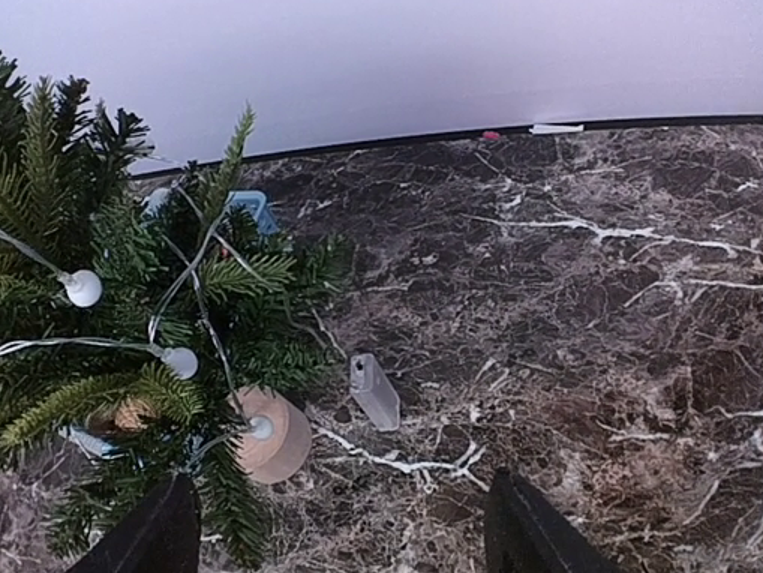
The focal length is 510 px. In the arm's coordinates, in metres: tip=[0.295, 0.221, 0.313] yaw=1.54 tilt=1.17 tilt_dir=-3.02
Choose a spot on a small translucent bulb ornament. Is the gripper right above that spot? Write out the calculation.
Small translucent bulb ornament: pixel (81, 284)
Where the gripper would land: (483, 569)
Gap right in the picture ≈ -0.120 m
Gap up in the picture ≈ 0.091 m
Picture right, in the arm's axes = (cos(yaw), sin(yaw)) = (cos(1.54), sin(1.54)) = (0.031, 1.000)
Picture up, in the arm's axes = (-sin(yaw), cos(yaw)) = (-1.000, 0.031)
Move = gap right · picture right + gap up · picture up = -0.120 · (0.031, 1.000) + 0.091 · (-1.000, 0.031) = (-0.095, -0.117) m
New position = tip + move = (0.295, 0.221) + (-0.095, -0.117) = (0.200, 0.104) m
Length of the move = √((-0.095)² + (-0.117)²) = 0.151 m
Lined up (within 0.02 m)? 0.151 ≥ 0.02, so no
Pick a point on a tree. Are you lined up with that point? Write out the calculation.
Tree: pixel (2, 179)
Where the gripper would land: (483, 569)
Gap right in the picture ≈ -0.130 m
Gap up in the picture ≈ 0.110 m
Picture right, in the arm's axes = (cos(yaw), sin(yaw)) = (cos(1.54), sin(1.54)) = (0.031, 1.000)
Picture up, in the arm's axes = (-sin(yaw), cos(yaw)) = (-1.000, 0.031)
Move = gap right · picture right + gap up · picture up = -0.130 · (0.031, 1.000) + 0.110 · (-1.000, 0.031) = (-0.114, -0.127) m
New position = tip + move = (0.295, 0.221) + (-0.114, -0.127) = (0.181, 0.094) m
Length of the move = √((-0.114)² + (-0.127)²) = 0.171 m
Lined up (within 0.02 m)? 0.171 ≥ 0.02, so no
